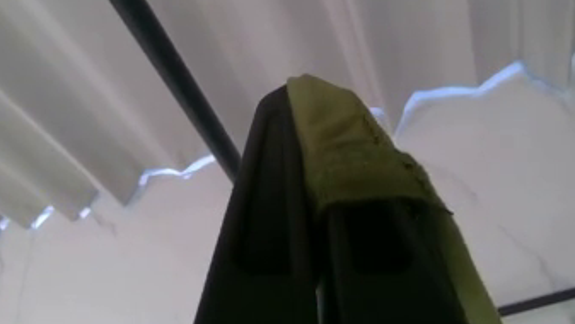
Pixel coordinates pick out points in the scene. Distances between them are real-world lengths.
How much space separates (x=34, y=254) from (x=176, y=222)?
0.45 meters

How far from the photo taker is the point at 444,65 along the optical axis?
1.42 metres

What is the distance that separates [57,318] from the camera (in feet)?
4.83

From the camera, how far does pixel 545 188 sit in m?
1.29

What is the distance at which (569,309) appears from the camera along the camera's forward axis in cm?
114.9

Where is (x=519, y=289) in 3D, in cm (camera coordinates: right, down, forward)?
(47.8, 26.0, 119.8)

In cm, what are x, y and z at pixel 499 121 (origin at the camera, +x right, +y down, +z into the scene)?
(53.0, -10.4, 141.9)

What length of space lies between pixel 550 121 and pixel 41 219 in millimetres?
1448

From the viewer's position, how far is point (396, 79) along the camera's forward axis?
139.2cm

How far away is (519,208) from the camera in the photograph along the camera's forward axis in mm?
1287

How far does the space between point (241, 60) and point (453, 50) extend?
52.0 centimetres

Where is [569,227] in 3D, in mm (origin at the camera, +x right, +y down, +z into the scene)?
(600, 137, 1233)

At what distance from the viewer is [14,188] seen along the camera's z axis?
1.53m

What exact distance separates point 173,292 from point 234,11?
72.5 centimetres

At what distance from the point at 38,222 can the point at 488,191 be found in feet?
4.21

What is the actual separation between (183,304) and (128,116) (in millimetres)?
497

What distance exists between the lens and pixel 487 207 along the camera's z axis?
4.302 feet

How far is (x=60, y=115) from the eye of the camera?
135.4 cm
